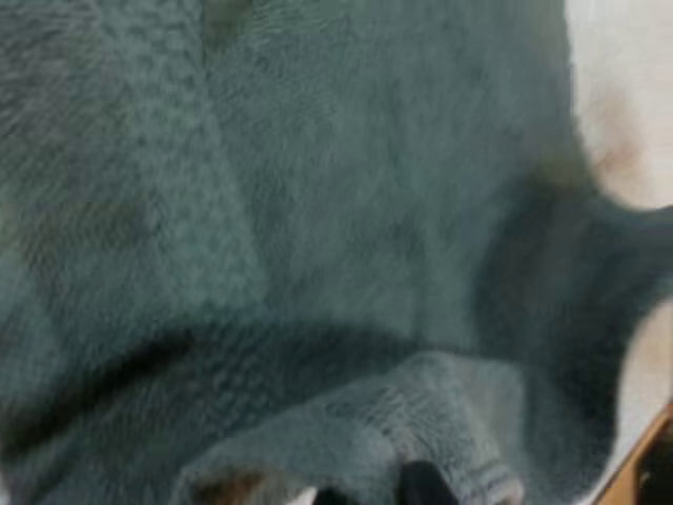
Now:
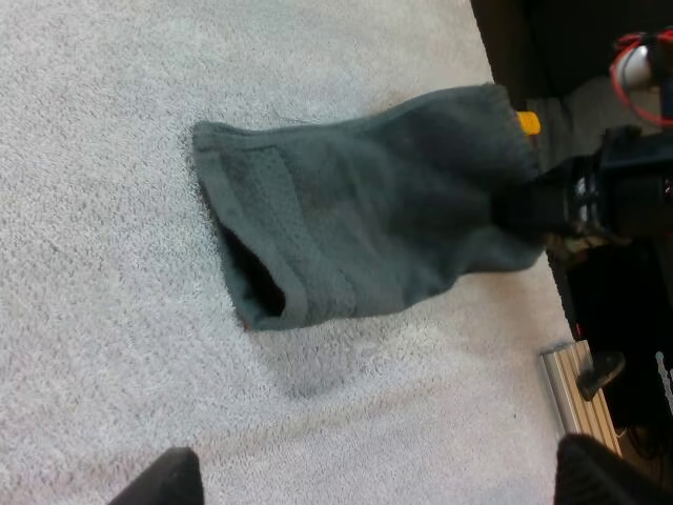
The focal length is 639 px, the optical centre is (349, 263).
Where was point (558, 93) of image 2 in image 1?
out of view
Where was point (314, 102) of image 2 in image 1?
out of view
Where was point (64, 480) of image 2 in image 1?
out of view
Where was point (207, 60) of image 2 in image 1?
out of view
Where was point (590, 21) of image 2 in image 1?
out of view
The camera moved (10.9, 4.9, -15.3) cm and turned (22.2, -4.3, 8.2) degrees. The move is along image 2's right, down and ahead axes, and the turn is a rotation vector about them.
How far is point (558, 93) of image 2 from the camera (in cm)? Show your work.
Match in image 1: out of view, so can't triangulate
Estimated depth: about 117.2 cm
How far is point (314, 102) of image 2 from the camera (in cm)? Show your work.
Match in image 1: out of view, so can't triangulate
Estimated depth: about 44.1 cm
